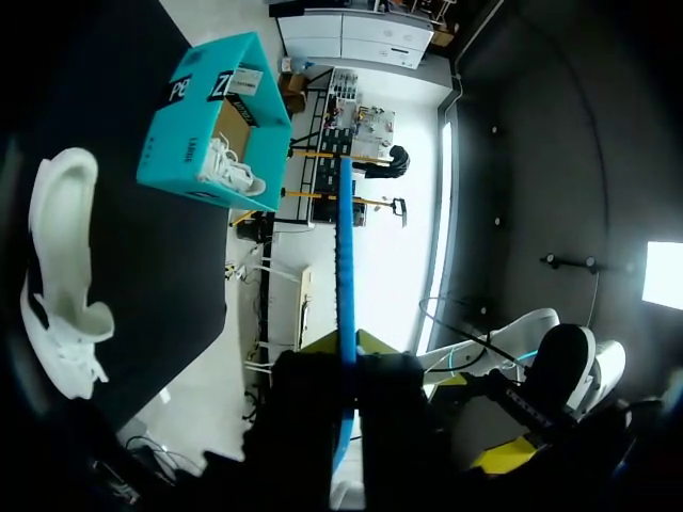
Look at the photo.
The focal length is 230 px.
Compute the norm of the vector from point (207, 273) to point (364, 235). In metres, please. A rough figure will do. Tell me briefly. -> Close to 2.7 m.
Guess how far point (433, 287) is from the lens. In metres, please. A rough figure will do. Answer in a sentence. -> I'd estimate 3.0 m.
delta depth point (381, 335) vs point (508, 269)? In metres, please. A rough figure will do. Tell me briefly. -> 0.7 m, approximately.
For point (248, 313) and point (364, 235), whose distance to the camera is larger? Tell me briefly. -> Looks like point (364, 235).
